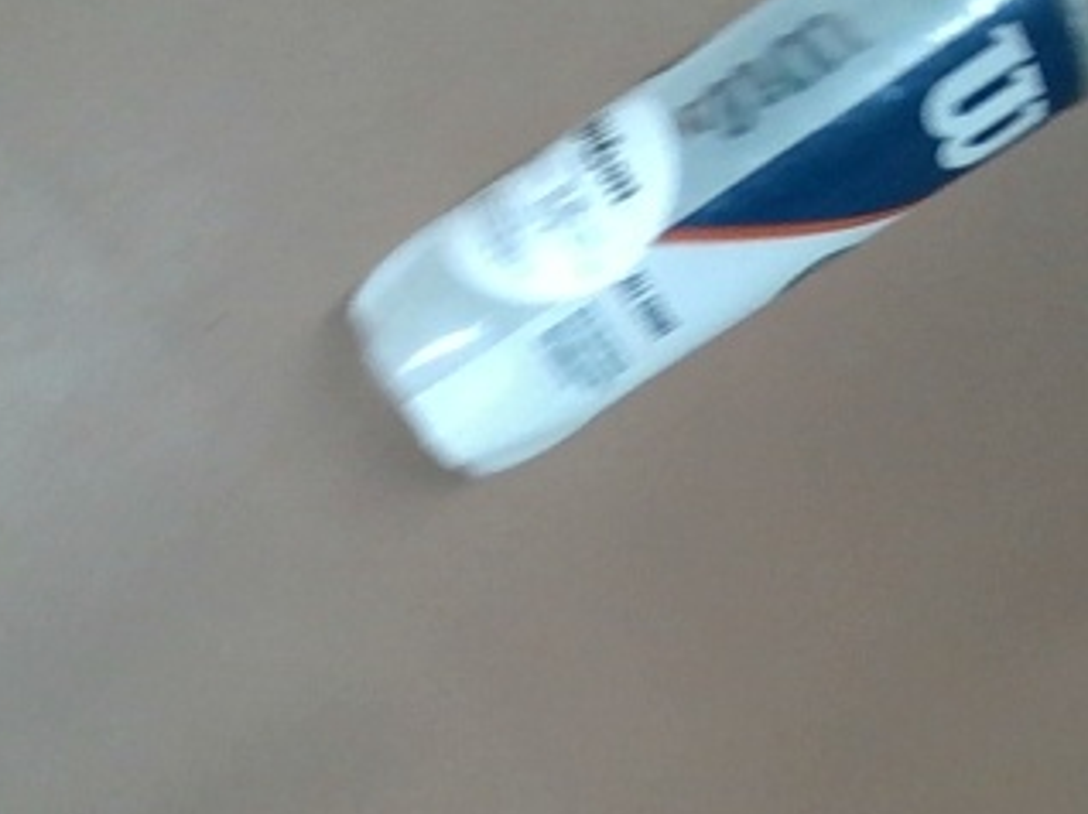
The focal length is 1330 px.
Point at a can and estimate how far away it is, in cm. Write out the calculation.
Location: (939, 35)
Endpoints: (661, 72), (799, 280)
Apparent span = √((799 − 661)² + (280 − 72)²) = 250 px
Physical span ≈ 6.9 cm
Distance from the camera = focal length × physical span ÷ apparent span = 1330 × 6.9 ÷ 250 = 36.7 cm
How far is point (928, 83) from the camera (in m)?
0.348
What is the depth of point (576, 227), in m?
0.359
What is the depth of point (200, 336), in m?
0.433
